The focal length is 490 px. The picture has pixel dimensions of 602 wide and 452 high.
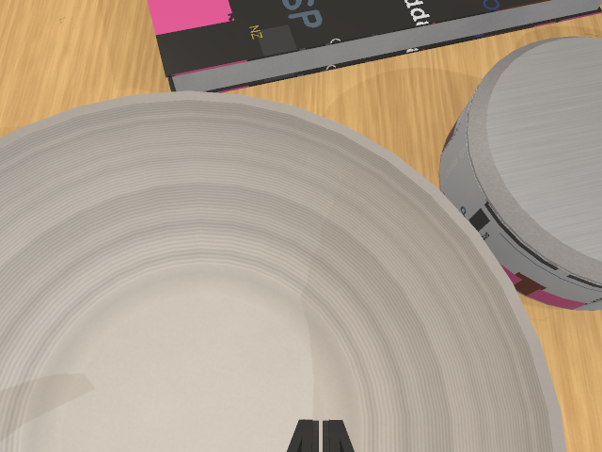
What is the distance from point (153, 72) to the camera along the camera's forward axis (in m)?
0.184

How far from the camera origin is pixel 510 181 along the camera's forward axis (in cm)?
13.4

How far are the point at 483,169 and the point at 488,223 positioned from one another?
0.016m

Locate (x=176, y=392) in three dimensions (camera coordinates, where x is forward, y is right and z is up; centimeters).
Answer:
(13.9, -3.6, -4.7)

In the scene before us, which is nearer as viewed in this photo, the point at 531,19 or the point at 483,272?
the point at 483,272

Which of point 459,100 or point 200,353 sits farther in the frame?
point 459,100

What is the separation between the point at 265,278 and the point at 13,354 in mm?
74

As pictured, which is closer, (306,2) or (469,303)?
(469,303)

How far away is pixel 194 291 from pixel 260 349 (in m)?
0.027

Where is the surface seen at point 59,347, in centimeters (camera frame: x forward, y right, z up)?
(14.2, -7.0, -3.5)

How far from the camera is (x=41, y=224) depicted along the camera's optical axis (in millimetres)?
138

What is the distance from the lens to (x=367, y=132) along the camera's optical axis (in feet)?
0.587

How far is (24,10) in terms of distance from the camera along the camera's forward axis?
19.1 centimetres

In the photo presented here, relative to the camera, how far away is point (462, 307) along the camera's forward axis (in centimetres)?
12.7

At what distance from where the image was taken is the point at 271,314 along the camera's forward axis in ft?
0.488

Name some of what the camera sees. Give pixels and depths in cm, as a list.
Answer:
- can (535, 169): 13.6 cm
- bowl (248, 290): 15.1 cm

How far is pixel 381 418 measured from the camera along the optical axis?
0.136 metres

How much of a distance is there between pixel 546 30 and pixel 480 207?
10.8 cm
